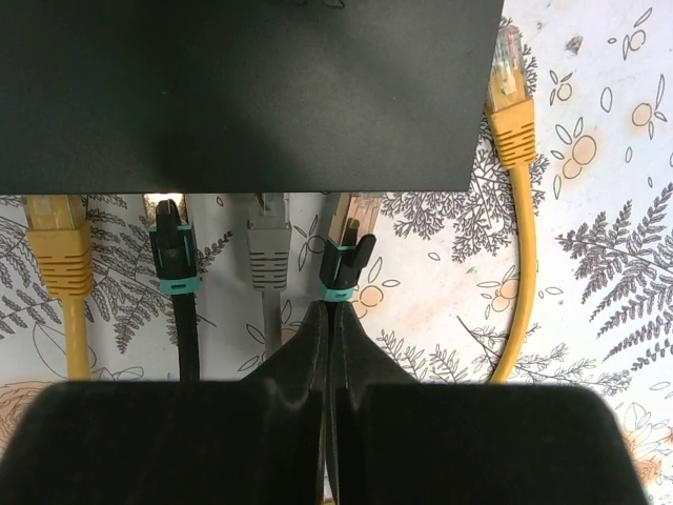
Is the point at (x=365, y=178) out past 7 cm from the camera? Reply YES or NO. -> YES
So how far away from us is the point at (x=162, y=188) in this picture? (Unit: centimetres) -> 10.4 cm
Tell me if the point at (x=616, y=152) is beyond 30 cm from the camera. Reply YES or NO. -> NO
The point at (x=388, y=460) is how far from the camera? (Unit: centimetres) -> 3.1 cm
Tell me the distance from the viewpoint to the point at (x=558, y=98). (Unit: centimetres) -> 14.1 cm
